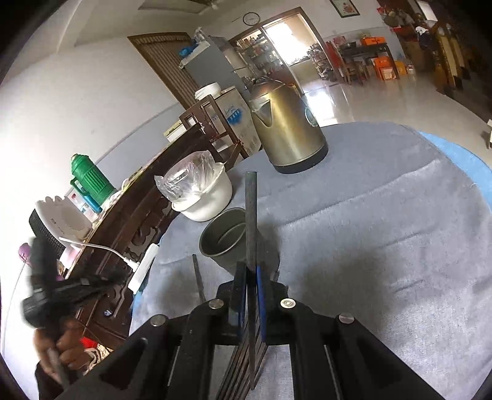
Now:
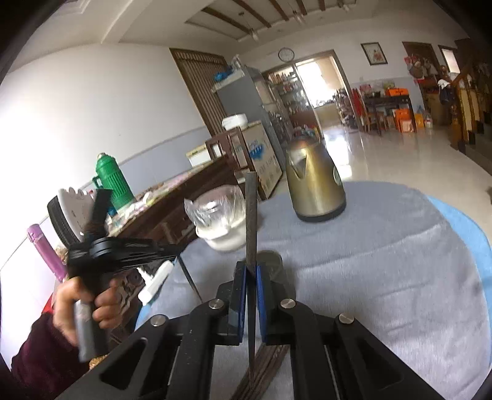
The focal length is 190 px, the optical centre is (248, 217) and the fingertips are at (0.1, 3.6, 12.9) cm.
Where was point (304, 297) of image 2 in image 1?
[289, 259]
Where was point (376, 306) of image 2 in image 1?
[376, 260]
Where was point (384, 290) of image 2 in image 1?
[384, 241]
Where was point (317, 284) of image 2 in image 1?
[303, 241]
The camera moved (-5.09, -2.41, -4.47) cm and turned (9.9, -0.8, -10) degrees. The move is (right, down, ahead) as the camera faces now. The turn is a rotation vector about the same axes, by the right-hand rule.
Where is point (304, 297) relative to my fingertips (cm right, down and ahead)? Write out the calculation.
Match in image 1: (289, 259)
Lens distortion: too large to triangulate
Depth ≈ 31.2 cm
Right of the camera ≈ 10.1 cm
Down from the camera ≈ 14.6 cm
Offset = (right, down, depth) - fingertips = (10.1, 14.6, 31.2) - (0.1, 3.6, 12.9) = (10.0, 11.0, 18.3) cm
Would the fingertips close on that exact spot? no
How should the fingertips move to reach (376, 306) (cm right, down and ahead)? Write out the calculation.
Match in image 1: (376, 260)
Lens distortion: too large to triangulate
Depth ≈ 22.9 cm
Right of the camera ≈ 20.5 cm
Down from the camera ≈ 14.3 cm
Offset = (right, down, depth) - fingertips = (20.5, 14.3, 22.9) - (0.1, 3.6, 12.9) = (20.4, 10.7, 10.0) cm
Would the fingertips close on that exact spot? no
